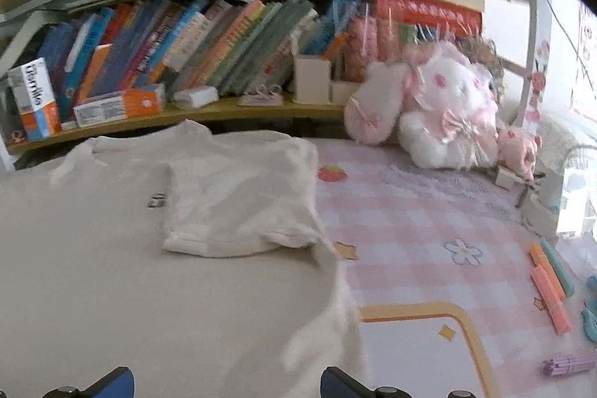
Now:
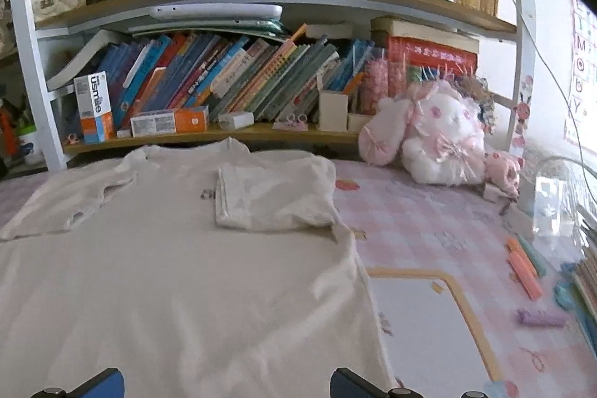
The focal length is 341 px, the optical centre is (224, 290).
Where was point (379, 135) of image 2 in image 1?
[370, 107]
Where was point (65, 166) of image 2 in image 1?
[12, 168]
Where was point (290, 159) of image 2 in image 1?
[261, 143]
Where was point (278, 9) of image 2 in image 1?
out of view
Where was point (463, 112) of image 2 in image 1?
[473, 81]
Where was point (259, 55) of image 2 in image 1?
[219, 18]
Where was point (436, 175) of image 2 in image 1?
[442, 159]
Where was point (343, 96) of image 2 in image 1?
[324, 62]
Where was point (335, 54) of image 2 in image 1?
[312, 12]
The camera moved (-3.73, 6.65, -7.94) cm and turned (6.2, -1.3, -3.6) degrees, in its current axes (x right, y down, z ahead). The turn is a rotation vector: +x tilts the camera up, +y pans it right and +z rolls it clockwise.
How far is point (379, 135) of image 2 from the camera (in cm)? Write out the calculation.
Match in image 1: (370, 107)
Lens distortion: too large to triangulate
Depth ≈ 47.6 cm
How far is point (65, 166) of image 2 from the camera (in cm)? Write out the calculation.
Match in image 1: (12, 168)
Lens distortion: too large to triangulate
Depth ≈ 63.8 cm
